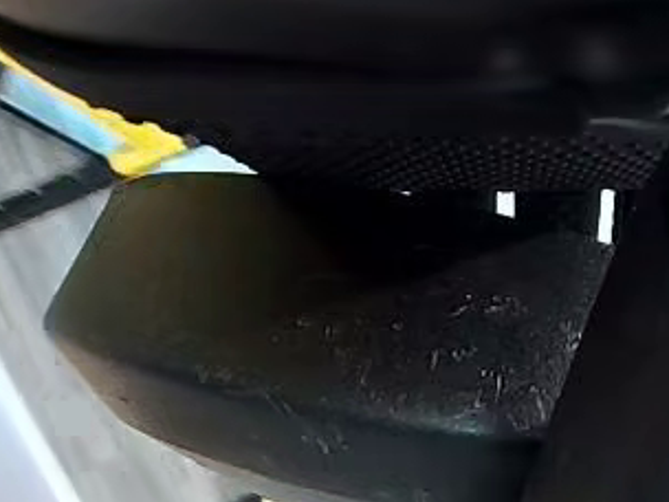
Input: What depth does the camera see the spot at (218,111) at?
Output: 6.7 cm
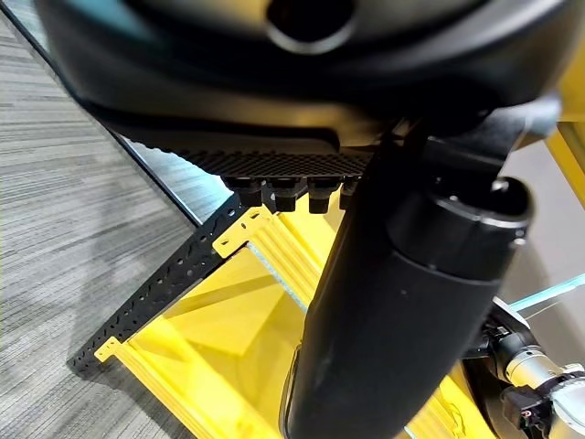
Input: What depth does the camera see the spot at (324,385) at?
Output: 8.3 cm
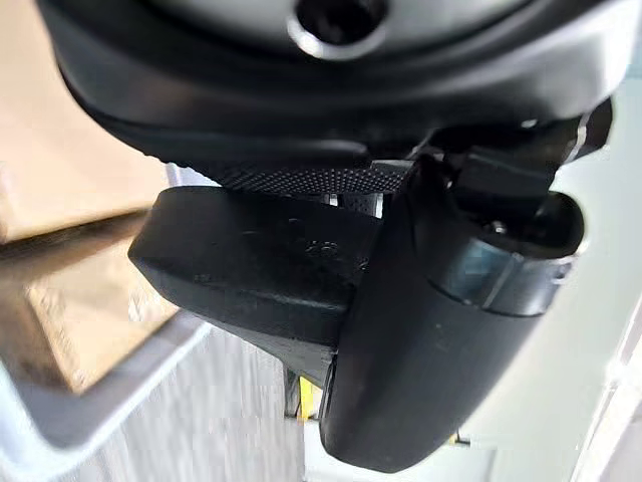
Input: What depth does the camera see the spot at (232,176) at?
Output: 7.8 cm
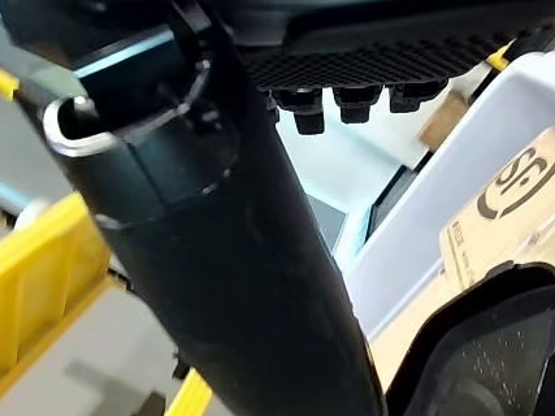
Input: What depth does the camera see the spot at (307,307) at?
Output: 6.7 cm
